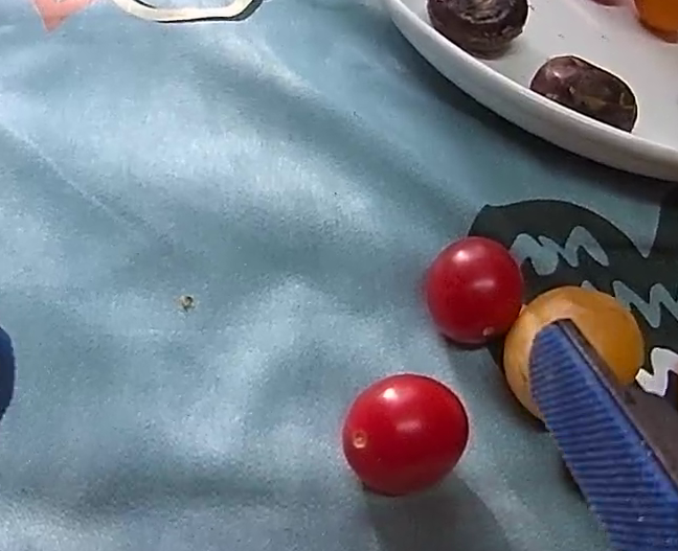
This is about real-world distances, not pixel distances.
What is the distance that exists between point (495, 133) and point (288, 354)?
11.6cm

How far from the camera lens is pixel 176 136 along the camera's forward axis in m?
0.217

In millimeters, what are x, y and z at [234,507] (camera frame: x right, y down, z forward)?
(-25, 60, 155)

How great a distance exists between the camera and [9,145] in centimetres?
20.3

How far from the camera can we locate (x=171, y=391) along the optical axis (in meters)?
0.170

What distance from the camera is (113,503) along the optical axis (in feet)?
0.496

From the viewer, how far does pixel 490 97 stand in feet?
0.701

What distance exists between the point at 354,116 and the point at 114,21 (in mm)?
115

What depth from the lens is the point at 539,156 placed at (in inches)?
8.88

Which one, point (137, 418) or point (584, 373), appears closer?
point (584, 373)

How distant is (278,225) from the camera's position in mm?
202

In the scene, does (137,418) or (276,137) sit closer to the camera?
(137,418)

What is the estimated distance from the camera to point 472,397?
0.181 meters

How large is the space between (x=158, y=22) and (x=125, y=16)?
0.053 feet

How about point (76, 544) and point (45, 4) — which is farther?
point (45, 4)

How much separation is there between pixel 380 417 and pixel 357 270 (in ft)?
0.199

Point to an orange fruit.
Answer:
[578,330]

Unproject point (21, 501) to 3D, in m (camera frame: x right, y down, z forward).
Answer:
(-0.079, 0.063, 0.146)
